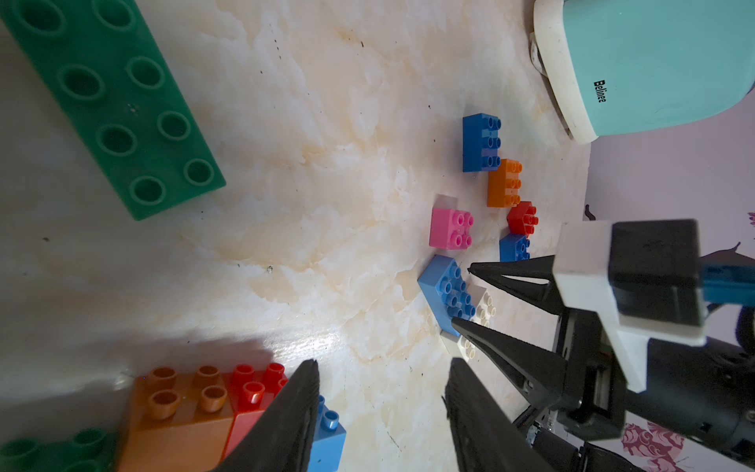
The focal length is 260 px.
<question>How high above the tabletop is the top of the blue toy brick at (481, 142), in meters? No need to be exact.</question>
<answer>0.02</answer>
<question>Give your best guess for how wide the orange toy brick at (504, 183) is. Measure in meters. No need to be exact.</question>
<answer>0.03</answer>
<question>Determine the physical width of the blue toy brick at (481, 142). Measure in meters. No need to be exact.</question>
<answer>0.03</answer>
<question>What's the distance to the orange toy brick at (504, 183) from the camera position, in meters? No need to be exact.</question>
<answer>0.28</answer>
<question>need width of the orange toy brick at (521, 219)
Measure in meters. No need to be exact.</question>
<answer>0.04</answer>
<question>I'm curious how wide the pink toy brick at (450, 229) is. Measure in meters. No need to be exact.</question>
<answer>0.03</answer>
